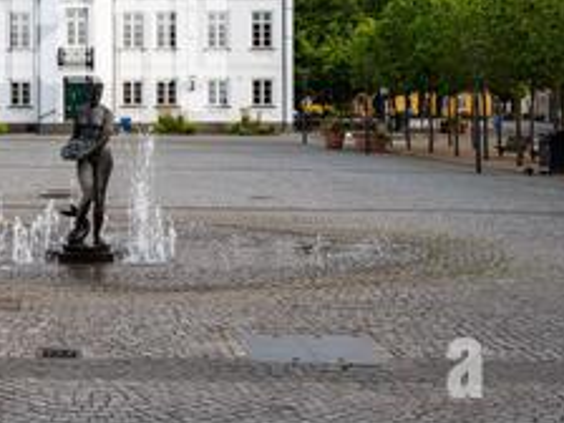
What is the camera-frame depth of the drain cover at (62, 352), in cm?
932.8
